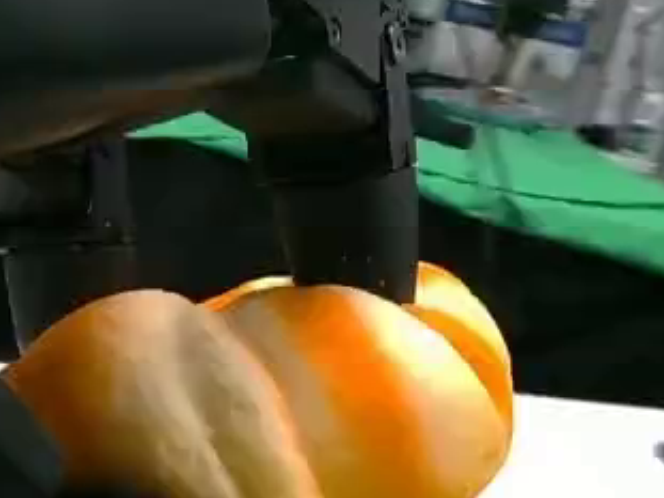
the depth at the surface at (566, 253) (cm)?
Around 77.7 centimetres.
Checking: how far is the surface at (225, 246) from my camera right now (cm)?
Its depth is about 76.3 centimetres.
Camera-to-surface at (438, 210) range (cm)?
Depth: 76.1 centimetres.
Find the difference in distance from the camera, the surface at (551, 80) versus the surface at (551, 146). In cm, please.
That's about 513.4 centimetres.
please estimate depth for the surface at (562, 189)
In cm, please.
Its depth is about 86.1 centimetres.
Depth reading at the surface at (547, 75) (cm)?
634.6 centimetres, roughly.
